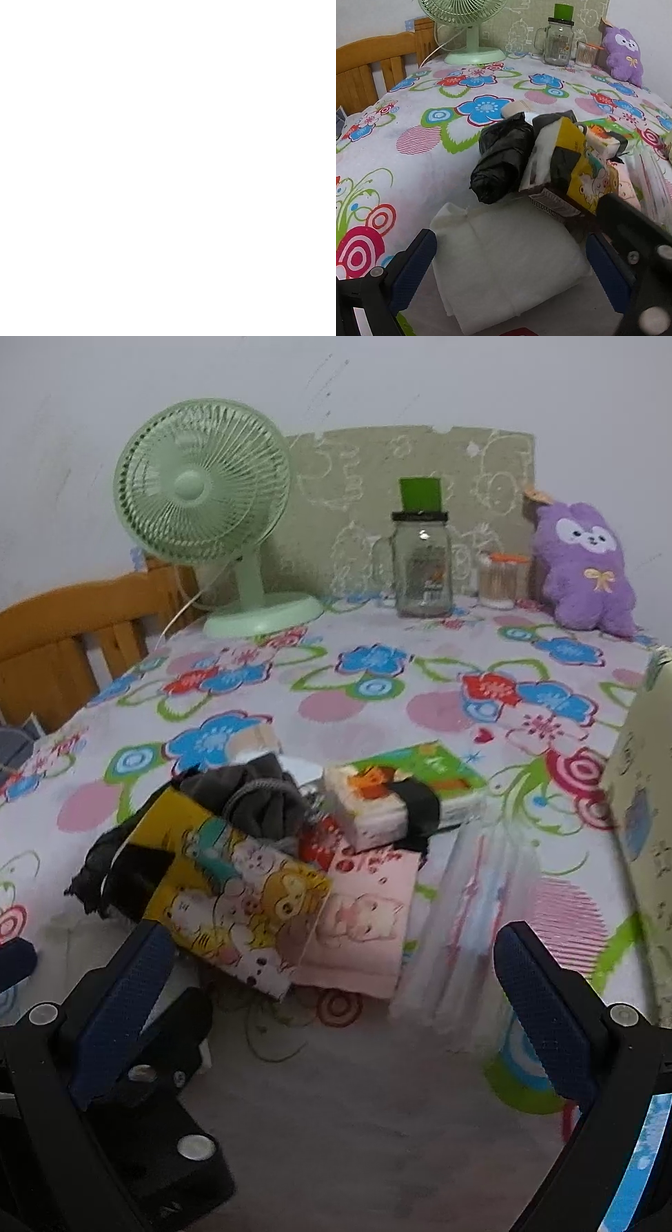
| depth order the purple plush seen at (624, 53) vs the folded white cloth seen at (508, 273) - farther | The purple plush |
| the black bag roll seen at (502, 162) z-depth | 113 millimeters |
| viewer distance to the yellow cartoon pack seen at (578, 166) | 107 millimeters |
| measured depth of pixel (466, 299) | 89 millimeters |
